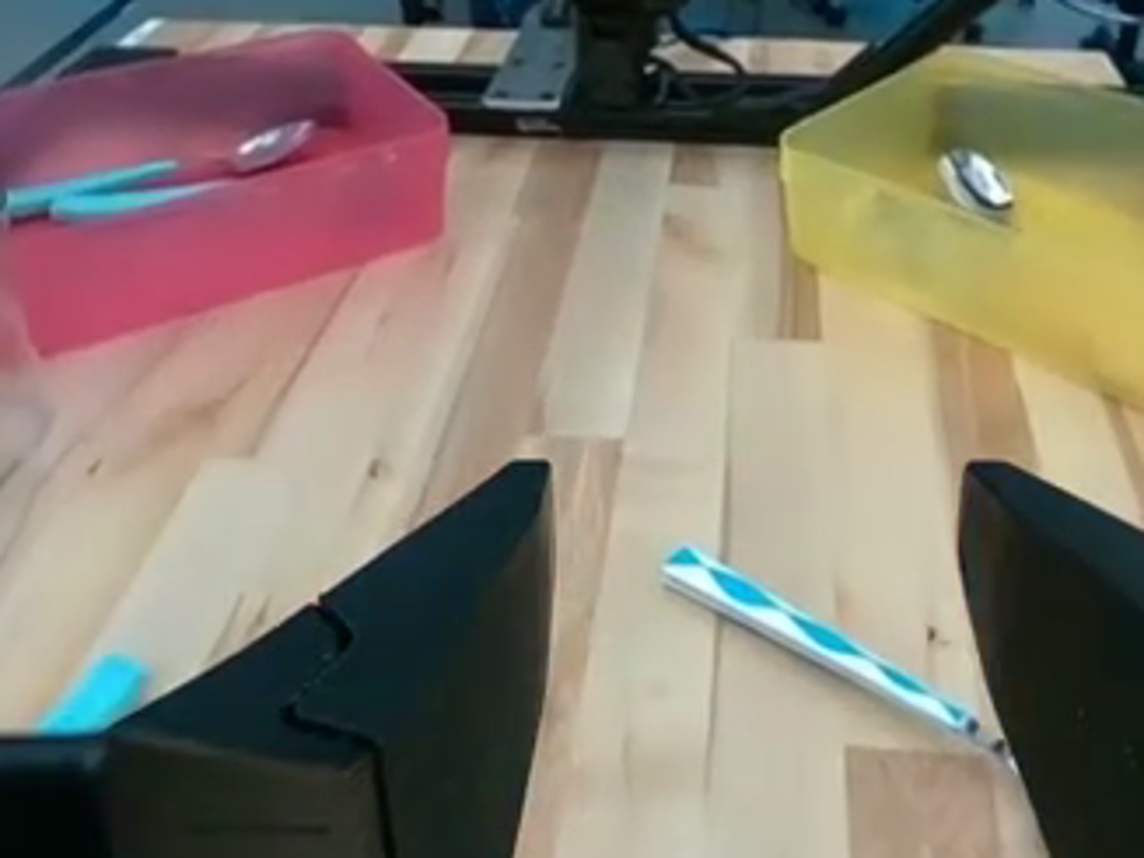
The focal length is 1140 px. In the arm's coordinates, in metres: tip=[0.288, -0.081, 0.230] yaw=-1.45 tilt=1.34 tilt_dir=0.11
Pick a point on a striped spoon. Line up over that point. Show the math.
Striped spoon: at (813, 639)
Spot straight below the gripper: below the picture
Gap right in the picture: about 0.052 m
Gap up in the picture: about 0.184 m
Picture right, in the arm's axes = (cos(yaw), sin(yaw)) = (cos(-1.45), sin(-1.45)) = (0.121, -0.993)
Picture up, in the arm's axes = (-sin(yaw), cos(yaw)) = (0.993, 0.121)
Move = gap right * picture right + gap up * picture up = 0.052 * (0.121, -0.993) + 0.184 * (0.993, 0.121) = (0.189, -0.029) m
Target = tip + move = (0.288, -0.081) + (0.189, -0.029) = (0.477, -0.110) m
Length of the move = sqrt(0.189^2 + (-0.029)^2) = 0.191 m
Already lined up (within 0.02 m)? 0.191 >= 0.02, so no
